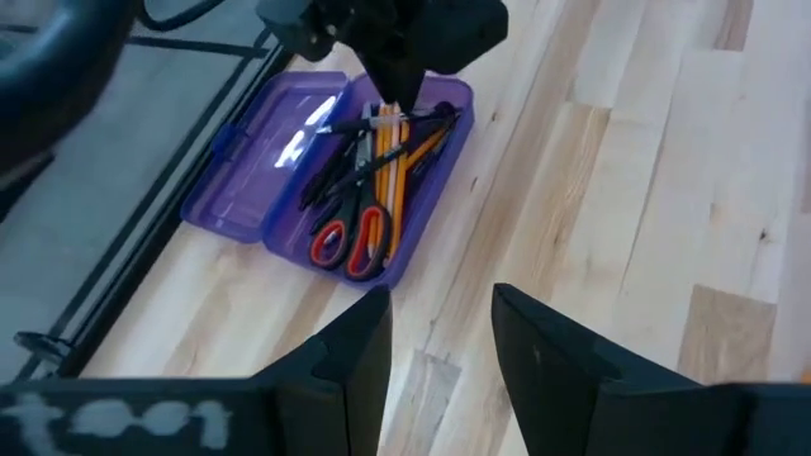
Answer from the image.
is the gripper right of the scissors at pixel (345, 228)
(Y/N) Y
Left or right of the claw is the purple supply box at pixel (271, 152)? left
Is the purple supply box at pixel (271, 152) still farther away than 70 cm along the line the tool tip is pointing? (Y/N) N
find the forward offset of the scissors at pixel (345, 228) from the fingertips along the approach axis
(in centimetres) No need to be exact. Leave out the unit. 24
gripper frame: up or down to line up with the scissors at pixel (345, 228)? down
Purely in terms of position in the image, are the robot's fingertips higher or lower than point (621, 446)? higher
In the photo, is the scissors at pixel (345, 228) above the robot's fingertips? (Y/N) Y
